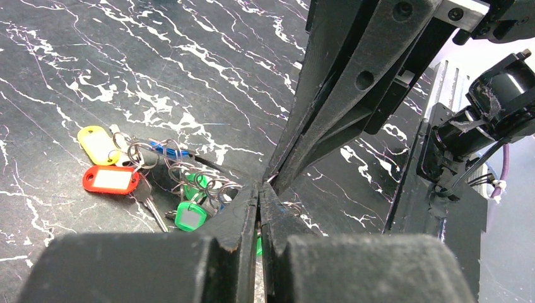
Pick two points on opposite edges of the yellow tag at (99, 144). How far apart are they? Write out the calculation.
Real span ≈ 2.3 cm
Opposite edges: (87, 153), (110, 137)
Span in the image = √((110 - 87)² + (153 - 137)²) = 28 px
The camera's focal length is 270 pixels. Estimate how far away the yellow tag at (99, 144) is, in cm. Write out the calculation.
Depth = focal length × real span / span in the image = 270 × 2.3 / 28 = 22.2 cm
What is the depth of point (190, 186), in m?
0.19
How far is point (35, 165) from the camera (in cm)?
21.5
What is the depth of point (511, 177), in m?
0.46
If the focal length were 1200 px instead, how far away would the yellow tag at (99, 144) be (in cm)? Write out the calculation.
Depth = focal length × real span / span in the image = 1200 × 2.3 / 28 = 98.6 cm
